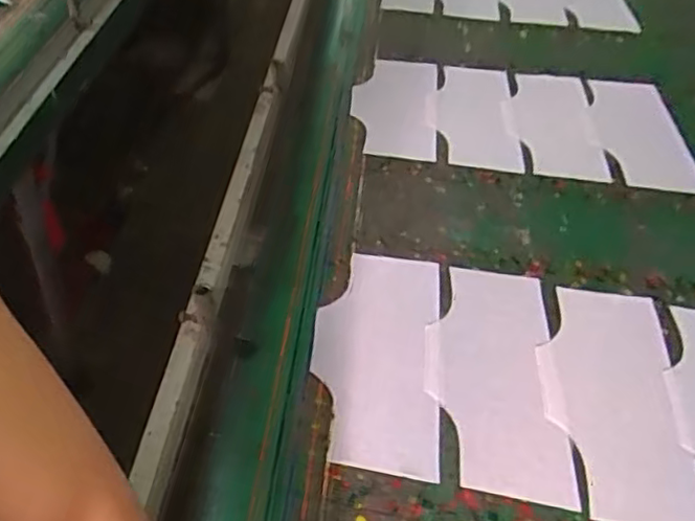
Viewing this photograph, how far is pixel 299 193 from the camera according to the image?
0.939m

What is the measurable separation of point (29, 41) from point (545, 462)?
113.6cm

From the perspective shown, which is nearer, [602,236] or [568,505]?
[568,505]

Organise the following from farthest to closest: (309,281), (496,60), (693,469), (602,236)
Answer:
1. (496,60)
2. (602,236)
3. (309,281)
4. (693,469)

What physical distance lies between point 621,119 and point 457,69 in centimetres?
27.8

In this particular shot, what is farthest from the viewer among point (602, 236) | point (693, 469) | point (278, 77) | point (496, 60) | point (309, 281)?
point (496, 60)

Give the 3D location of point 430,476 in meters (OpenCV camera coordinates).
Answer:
(0.073, 0.201, 0.625)

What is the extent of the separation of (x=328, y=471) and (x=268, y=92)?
67.1 cm

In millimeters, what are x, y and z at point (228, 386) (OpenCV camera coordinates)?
(-126, 132, 665)

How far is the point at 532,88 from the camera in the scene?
121.0cm

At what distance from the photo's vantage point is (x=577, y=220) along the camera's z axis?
0.936 m

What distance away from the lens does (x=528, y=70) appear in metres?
1.241

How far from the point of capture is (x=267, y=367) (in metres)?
0.689

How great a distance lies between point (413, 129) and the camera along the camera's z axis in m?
1.069

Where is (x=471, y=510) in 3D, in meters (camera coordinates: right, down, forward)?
(0.107, 0.225, 0.611)

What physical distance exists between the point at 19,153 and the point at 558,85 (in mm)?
986

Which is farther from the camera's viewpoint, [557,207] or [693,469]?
[557,207]

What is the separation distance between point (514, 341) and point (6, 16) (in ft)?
3.702

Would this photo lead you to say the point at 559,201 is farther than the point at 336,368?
Yes

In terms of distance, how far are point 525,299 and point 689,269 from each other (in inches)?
9.62

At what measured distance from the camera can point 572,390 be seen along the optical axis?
0.733 metres

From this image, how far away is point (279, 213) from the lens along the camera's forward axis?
893mm

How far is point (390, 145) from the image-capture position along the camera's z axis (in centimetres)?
105.8
